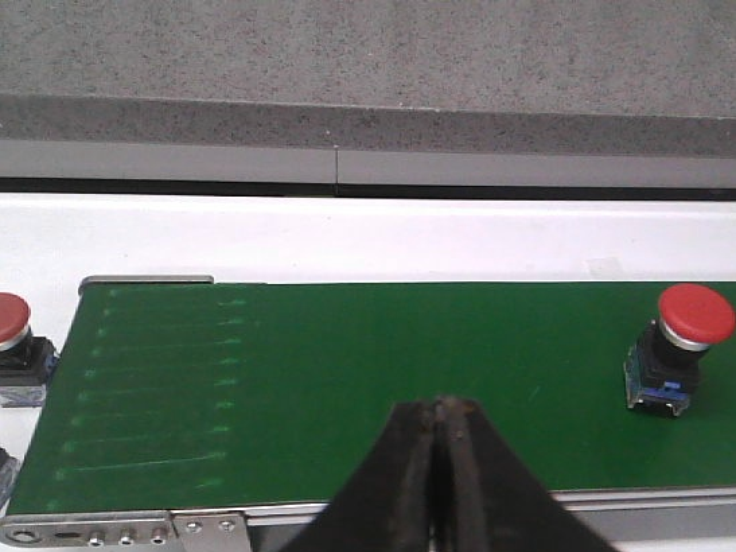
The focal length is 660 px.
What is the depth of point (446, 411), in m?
0.105
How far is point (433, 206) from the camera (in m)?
0.588
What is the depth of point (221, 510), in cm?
32.2
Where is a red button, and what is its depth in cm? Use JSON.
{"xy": [693, 310], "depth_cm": 35.4}
